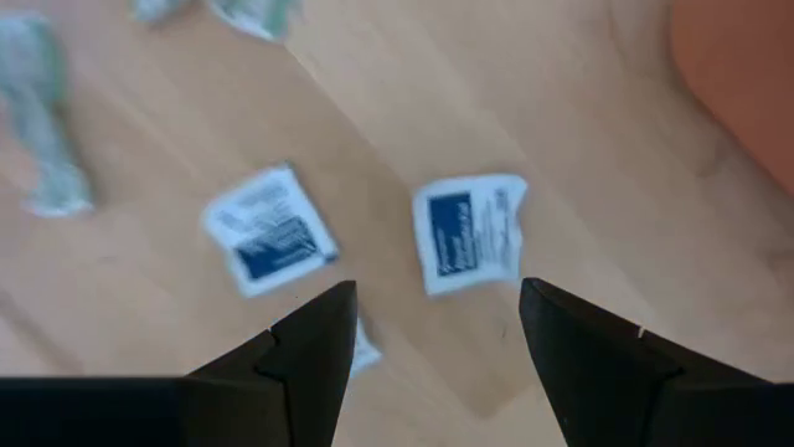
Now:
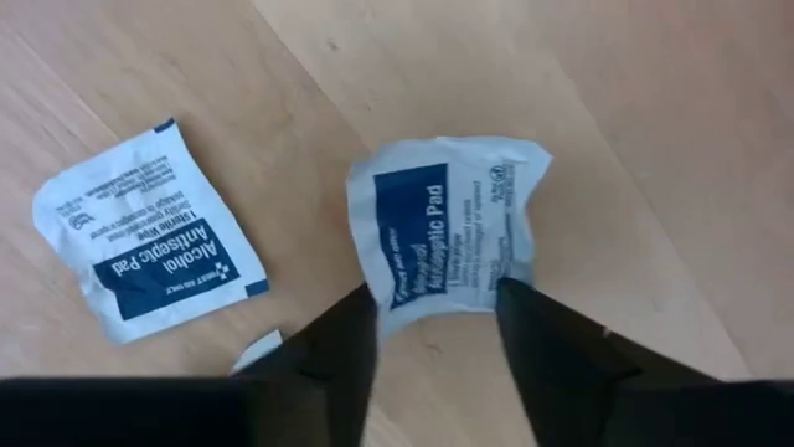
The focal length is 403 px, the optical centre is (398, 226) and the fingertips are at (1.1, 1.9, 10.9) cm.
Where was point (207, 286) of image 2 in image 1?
[300, 258]
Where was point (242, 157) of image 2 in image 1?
[322, 181]
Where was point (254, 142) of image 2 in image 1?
[330, 172]
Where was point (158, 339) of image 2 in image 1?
[268, 294]
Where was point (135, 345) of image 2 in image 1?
[255, 298]
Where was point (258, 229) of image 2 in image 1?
[331, 221]
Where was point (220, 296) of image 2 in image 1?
[308, 264]
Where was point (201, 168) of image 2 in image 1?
[303, 188]
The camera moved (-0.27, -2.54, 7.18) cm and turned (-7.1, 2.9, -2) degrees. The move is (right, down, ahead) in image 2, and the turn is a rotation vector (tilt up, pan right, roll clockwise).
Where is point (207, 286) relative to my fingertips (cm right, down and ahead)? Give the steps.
Match in image 1: (300, 258)
Lens distortion: small
With the camera's turn undone = (300, 258) rotated by (7.1, -2.9, 2) degrees = (278, 204)
Parallax in y = 204 - 286 = -82 px
Pixels from centre = 204 - 226 = -22 px
Depth = (focal length * move down - pixels from centre * move ahead) / parallax = (403 * (-2.54) - (-22) * 7.18) / (-82) = (-1023.62 - (-157.96)) / (-82) = -865.66 / (-82) = 10.6 cm
Right of the camera = (x - centre x) * depth / focal length = (207 - 398) * 10.6 / 403 = -5.0 cm
Down from the camera = (y - centre y) * depth / focal length = (286 - 226) * 10.6 / 403 = 1.6 cm
Offset = (right, down, depth) - fingertips = (-5.0, 1.6, 10.6) - (1.1, 1.9, 10.9) = (-6.1, -0.3, -0.3) cm
Between the fingers? no
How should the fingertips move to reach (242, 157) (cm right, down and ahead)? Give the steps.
Match in image 1: (322, 181)
Lens distortion: small
With the camera's turn undone = (322, 181) rotated by (7.1, -2.9, 2) degrees = (301, 126)
Parallax in x = 301 - 242 = 59 px
Pixels from centre = 301 - 398 = -97 px
Depth = (focal length * move right - pixels from centre * move ahead) / parallax = (403 * (-0.27) - (-97) * 7.18) / 59 = (-108.81 - (-696.46)) / 59 = 587.65 / 59 = 10.0 cm
Right of the camera = (x - centre x) * depth / focal length = (242 - 398) * 10.0 / 403 = -3.9 cm
Down from the camera = (y - centre y) * depth / focal length = (157 - 226) * 10.0 / 403 = -1.7 cm
Offset = (right, down, depth) - fingertips = (-3.9, -1.7, 10.0) - (1.1, 1.9, 10.9) = (-5.0, -3.6, -0.9) cm
Between the fingers? no
